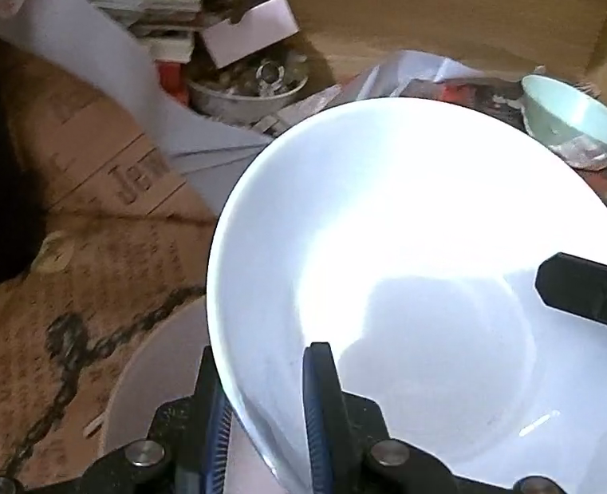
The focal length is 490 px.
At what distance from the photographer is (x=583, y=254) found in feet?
0.53

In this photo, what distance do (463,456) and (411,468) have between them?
3.40 inches

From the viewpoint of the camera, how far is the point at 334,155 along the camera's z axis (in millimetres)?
160

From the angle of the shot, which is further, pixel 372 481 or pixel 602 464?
pixel 602 464

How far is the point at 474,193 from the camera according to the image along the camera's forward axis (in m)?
0.18

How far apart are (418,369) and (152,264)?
17.4 cm

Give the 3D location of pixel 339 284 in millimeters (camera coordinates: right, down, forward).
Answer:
(12, 13, 169)

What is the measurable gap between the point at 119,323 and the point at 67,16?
178 mm

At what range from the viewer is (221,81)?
36.1cm

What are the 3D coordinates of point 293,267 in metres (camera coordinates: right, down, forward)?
(-0.003, 0.007, 0.160)

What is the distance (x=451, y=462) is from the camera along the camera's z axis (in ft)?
0.48

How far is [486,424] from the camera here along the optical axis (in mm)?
154

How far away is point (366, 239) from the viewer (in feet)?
0.57

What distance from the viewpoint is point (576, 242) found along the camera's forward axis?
16.2cm

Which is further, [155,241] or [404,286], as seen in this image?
[155,241]

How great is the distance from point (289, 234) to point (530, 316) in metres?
0.10

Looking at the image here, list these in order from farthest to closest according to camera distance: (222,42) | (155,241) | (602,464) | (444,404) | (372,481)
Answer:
(222,42), (155,241), (444,404), (602,464), (372,481)

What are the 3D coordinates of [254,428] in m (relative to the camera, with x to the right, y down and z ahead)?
(-0.010, 0.041, 0.104)

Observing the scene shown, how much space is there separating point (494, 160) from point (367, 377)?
9.1cm

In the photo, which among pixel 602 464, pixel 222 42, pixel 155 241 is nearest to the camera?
pixel 602 464

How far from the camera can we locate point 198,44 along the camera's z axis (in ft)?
1.15

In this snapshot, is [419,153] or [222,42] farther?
[222,42]

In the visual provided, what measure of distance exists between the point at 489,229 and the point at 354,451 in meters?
0.12
